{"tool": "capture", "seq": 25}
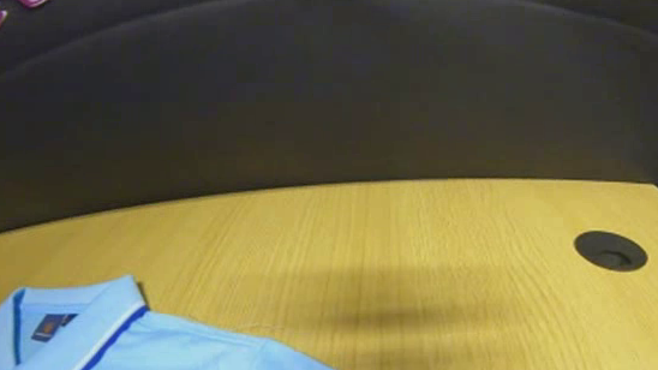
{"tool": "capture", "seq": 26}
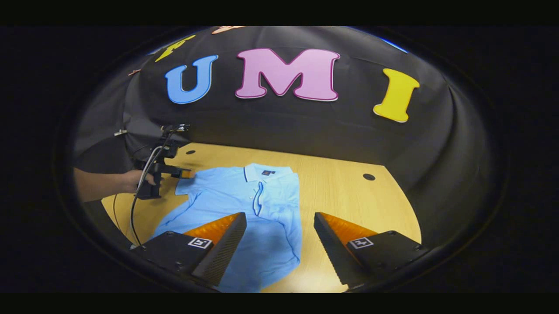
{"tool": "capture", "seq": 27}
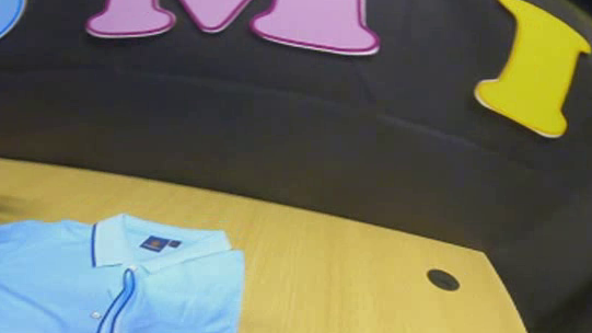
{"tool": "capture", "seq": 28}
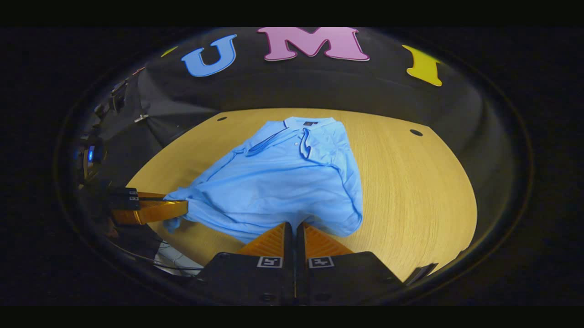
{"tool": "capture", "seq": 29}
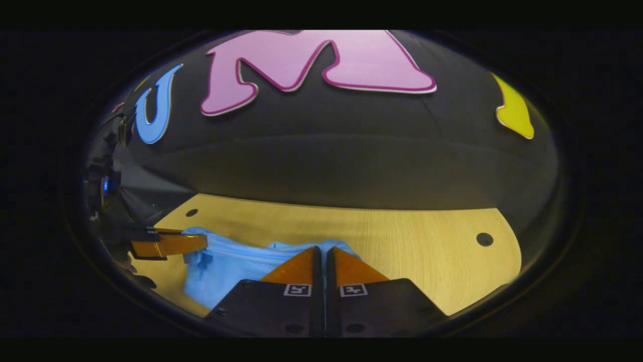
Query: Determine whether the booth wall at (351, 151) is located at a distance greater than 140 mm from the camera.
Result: Yes.
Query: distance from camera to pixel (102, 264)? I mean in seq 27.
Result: 298 mm.
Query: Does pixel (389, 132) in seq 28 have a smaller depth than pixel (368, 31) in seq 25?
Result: No.
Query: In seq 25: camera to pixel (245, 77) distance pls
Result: 291 mm.
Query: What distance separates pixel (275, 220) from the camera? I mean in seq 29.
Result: 350 mm.
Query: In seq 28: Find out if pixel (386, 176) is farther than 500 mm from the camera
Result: No.
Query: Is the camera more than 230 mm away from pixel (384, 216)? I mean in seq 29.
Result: Yes.
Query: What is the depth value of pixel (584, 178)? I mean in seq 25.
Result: 324 mm.
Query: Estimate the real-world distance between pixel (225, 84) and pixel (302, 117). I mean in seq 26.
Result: 346 mm.
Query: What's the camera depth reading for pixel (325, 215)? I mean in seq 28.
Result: 202 mm.
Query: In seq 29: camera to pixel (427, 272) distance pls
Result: 177 mm.
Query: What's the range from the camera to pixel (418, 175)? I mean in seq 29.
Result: 227 mm.
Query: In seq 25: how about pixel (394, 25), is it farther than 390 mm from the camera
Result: No.
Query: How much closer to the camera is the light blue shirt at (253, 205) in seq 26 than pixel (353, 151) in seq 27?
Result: 135 mm.
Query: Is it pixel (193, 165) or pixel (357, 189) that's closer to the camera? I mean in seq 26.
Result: Pixel (357, 189).
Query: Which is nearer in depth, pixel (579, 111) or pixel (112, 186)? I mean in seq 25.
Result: Pixel (579, 111).
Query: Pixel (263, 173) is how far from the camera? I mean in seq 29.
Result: 295 mm.
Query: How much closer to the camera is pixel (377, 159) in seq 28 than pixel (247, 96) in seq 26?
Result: 125 mm.
